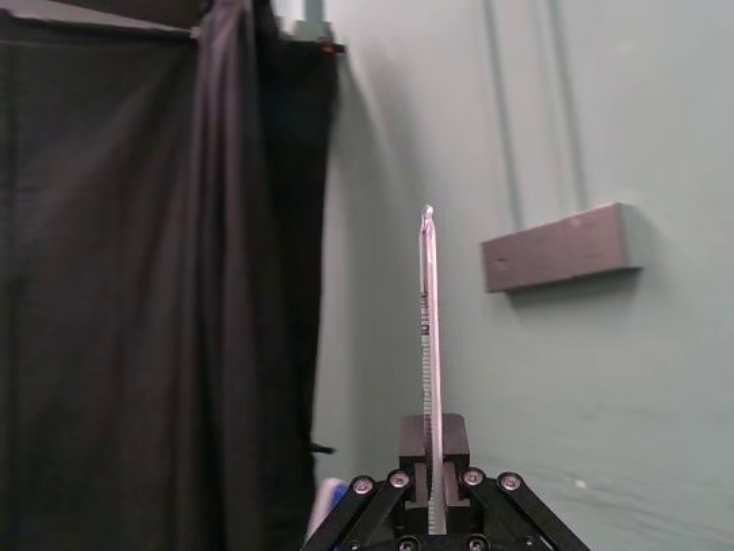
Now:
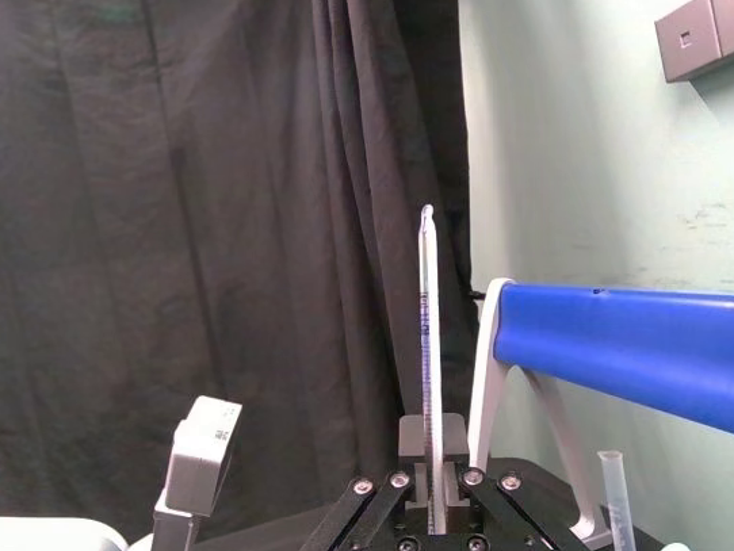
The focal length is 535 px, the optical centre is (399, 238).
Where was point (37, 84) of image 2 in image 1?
out of view
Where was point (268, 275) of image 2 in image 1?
[98, 421]
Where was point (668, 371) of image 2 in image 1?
out of view
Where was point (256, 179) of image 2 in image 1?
[103, 317]
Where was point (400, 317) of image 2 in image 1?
[236, 483]
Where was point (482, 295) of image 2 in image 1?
[324, 449]
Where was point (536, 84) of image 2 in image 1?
[388, 260]
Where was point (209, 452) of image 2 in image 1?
out of view
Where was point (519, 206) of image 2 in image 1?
[364, 364]
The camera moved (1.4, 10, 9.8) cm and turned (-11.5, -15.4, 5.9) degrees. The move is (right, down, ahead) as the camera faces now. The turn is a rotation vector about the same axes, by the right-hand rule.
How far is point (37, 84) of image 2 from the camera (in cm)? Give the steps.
Match in image 1: out of view, so can't triangulate
Depth ≈ 110.1 cm
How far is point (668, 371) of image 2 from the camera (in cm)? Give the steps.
Match in image 1: out of view, so can't triangulate
Depth ≈ 30.9 cm
